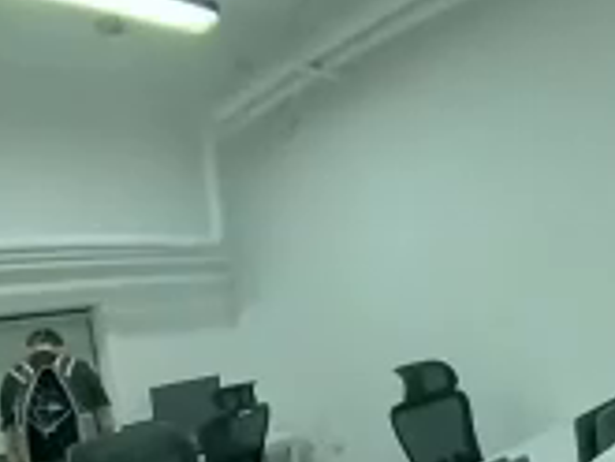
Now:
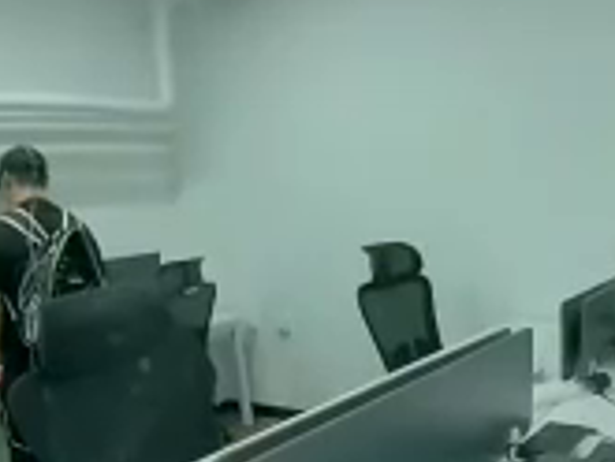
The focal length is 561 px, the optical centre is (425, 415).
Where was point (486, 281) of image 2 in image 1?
[529, 388]
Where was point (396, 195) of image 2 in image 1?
[435, 312]
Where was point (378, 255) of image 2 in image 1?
[411, 375]
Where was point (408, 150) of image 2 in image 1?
[440, 269]
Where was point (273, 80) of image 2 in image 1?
[314, 209]
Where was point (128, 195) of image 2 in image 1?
[188, 323]
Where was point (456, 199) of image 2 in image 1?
[493, 311]
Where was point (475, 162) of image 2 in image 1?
[503, 275]
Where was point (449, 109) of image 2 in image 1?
[475, 226]
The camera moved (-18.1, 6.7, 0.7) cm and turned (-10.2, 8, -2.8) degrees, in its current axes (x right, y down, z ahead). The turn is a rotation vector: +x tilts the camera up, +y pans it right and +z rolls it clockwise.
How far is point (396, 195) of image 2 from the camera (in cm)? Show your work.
Match in image 1: (435, 312)
Lens distortion: too large to triangulate
Depth ≈ 286.8 cm
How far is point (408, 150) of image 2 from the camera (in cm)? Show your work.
Match in image 1: (440, 269)
Lens distortion: too large to triangulate
Depth ≈ 275.6 cm
